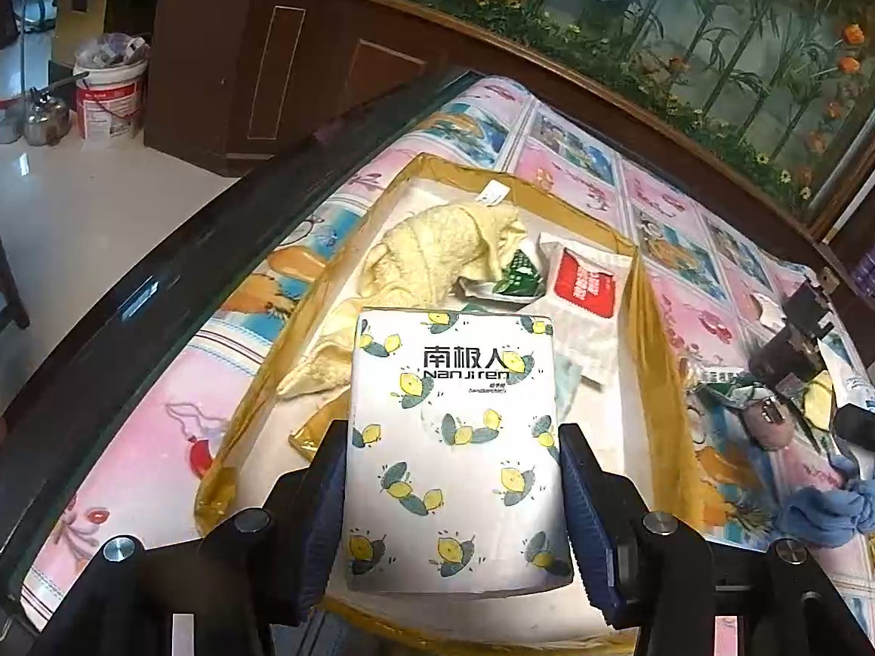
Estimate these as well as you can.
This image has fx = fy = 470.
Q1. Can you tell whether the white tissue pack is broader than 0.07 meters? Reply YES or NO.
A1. NO

